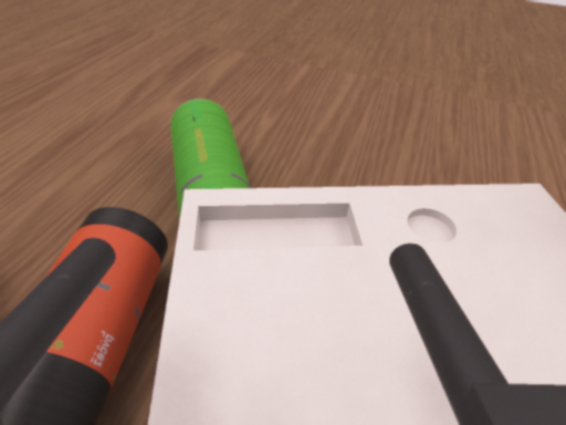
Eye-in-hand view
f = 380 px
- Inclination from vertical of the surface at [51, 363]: 67 deg
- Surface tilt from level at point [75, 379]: 49 deg
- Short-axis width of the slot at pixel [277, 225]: 0.031 m
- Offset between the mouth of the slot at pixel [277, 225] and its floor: 0.011 m
